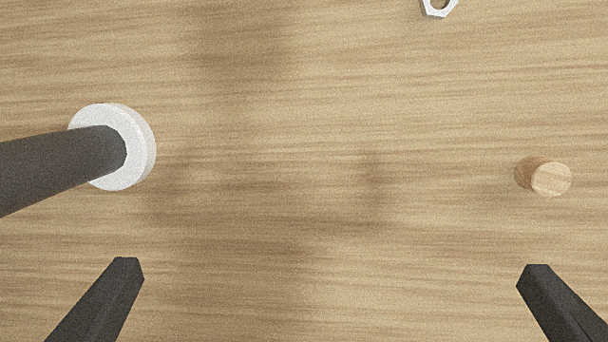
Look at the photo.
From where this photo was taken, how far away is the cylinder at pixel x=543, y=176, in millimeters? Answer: Estimated at 296 mm.
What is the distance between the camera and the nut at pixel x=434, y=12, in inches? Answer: About 11.8 in.
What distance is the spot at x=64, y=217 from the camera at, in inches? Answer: Approximately 16.3 in.
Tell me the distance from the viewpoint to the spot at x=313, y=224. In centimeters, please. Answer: The camera is 37.1 cm from the spot at x=313, y=224.
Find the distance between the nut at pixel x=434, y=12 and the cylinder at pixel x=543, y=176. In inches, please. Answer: Around 6.4 in, point to point.
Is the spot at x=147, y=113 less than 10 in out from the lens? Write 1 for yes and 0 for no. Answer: 0
